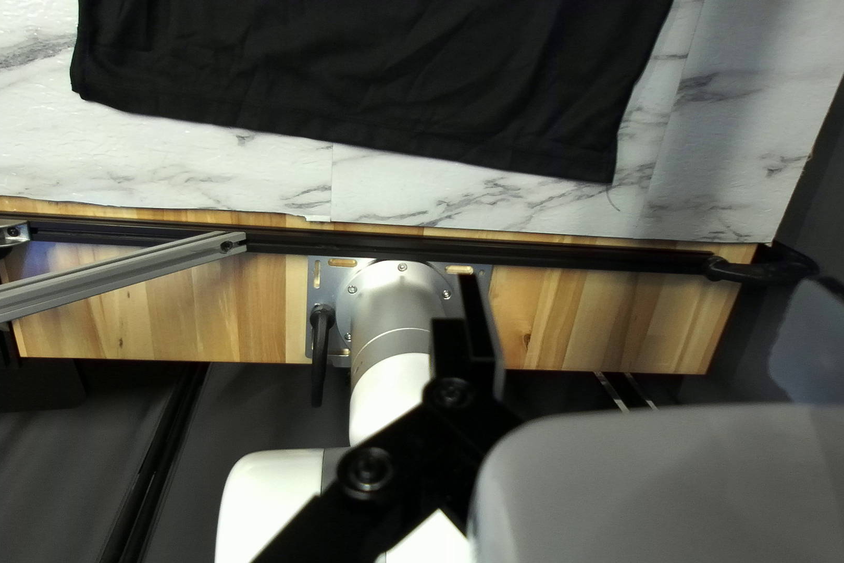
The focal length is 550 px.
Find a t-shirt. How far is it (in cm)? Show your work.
Location: (483, 83)
Edge pixels: (75, 91), (631, 91)
Apparent size = 631 - 75 = 556 px
Real size ~ 47.1 cm
Depth = focal length * real size / apparent size = 550 * 47.1 / 556 = 46.6 cm
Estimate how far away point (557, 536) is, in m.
0.066
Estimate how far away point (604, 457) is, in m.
0.073
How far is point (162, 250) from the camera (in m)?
0.455
